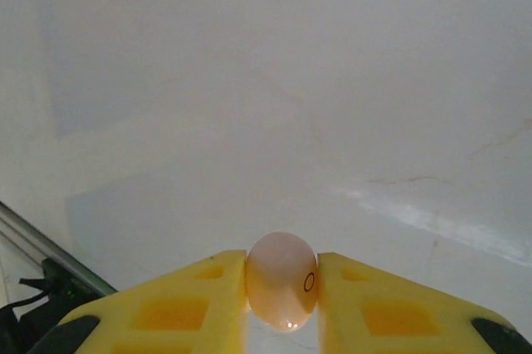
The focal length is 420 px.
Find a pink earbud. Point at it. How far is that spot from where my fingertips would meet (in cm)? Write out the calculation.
Where the fingertips would meet: at (283, 271), depth ≈ 9.4 cm
Pink earbud: at (282, 290), depth ≈ 8.0 cm
Ahead = object depth − fingertip depth = 8.0 − 9.4 = -1.4 cm
Right of the fingertips ≈ 0.0 cm
Down from the fingertips ≈ -0.1 cm
Total distance = √(ahead² + right² + down²) = √((-1.4)² + 0.0² + (-0.1)²) = 1.4 cm
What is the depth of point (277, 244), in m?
0.08
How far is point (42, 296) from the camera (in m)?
0.53
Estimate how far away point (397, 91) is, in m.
0.20
